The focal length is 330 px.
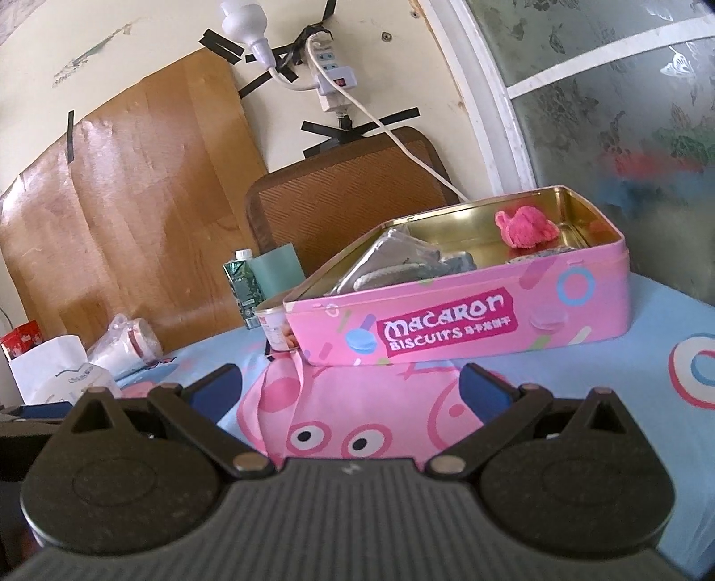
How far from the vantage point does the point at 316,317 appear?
287 millimetres

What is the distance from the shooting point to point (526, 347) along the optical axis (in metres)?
0.212

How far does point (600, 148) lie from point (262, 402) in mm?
523

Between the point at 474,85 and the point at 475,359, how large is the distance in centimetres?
53.6

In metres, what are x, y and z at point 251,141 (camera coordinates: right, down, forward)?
(-0.169, -0.257, 0.531)

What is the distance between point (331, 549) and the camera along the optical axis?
0.037 m

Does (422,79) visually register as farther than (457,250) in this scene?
Yes

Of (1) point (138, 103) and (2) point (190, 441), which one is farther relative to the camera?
(1) point (138, 103)

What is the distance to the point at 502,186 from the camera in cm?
57.2

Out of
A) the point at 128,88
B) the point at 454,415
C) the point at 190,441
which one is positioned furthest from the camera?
the point at 128,88

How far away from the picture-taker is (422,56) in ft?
1.744

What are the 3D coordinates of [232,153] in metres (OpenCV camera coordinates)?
(-0.204, -0.238, 0.532)

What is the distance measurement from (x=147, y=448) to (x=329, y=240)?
533mm

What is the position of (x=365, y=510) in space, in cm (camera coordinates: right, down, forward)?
(0.3, 3.6, 4.5)

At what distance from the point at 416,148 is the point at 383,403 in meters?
0.471

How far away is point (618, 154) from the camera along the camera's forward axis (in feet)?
1.006

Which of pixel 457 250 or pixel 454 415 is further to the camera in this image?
pixel 457 250

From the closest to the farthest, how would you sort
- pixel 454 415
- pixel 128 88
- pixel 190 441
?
1. pixel 190 441
2. pixel 454 415
3. pixel 128 88

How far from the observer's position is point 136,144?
50.5 cm

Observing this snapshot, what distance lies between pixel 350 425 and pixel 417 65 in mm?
633

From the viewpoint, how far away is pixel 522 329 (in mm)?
209

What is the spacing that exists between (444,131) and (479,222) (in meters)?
0.229

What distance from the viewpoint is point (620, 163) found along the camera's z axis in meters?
0.311
